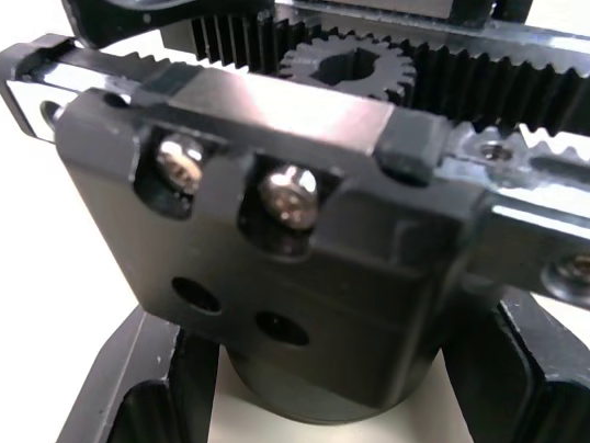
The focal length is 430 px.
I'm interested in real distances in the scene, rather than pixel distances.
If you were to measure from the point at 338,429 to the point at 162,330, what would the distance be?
4.1cm

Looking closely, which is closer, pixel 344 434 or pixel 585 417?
pixel 585 417

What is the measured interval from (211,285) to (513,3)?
0.199 feet

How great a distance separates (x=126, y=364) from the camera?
60 mm

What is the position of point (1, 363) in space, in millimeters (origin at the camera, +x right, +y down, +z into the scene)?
(-62, 30, 89)

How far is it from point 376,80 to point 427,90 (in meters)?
0.011

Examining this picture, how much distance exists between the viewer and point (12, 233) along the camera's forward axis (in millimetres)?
111

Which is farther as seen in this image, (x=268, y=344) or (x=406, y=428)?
(x=406, y=428)

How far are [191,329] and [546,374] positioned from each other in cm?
4.9

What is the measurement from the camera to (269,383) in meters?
0.077

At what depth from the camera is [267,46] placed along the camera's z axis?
0.066 metres

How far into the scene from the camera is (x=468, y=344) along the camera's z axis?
0.239ft

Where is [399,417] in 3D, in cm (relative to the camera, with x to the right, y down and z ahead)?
(2.1, 3.9, 8.6)

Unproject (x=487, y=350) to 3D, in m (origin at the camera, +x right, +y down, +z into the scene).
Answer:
(0.031, 0.020, 0.068)

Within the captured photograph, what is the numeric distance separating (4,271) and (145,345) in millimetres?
63

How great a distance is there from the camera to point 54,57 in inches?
2.24

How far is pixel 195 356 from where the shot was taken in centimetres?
6.9

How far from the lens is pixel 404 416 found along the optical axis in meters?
0.086

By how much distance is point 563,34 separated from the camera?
5.8 cm

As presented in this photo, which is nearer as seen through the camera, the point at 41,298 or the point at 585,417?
the point at 585,417
